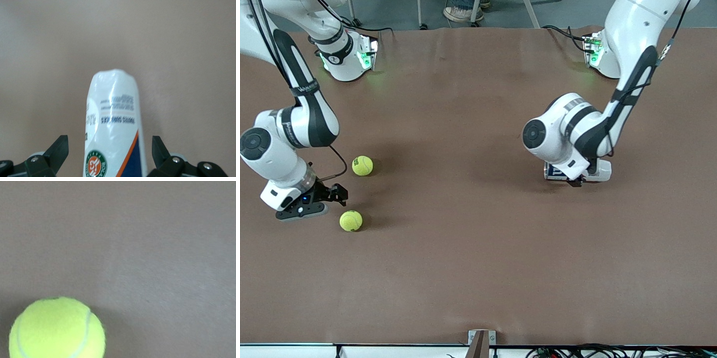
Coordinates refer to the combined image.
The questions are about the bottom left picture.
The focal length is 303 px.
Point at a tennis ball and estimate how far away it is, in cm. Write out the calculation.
Position in the image: (57, 344)
Endpoints: (9, 344), (105, 344)
Size in pixels = 105 − 9 = 96 px
Physical size ≈ 6.4 cm
Distance from the camera = focal length × physical size / size in pixels = 303 × 6.4 / 96 = 20.2 cm
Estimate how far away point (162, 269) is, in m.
0.253
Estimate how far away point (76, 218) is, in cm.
25.3
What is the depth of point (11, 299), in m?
0.251
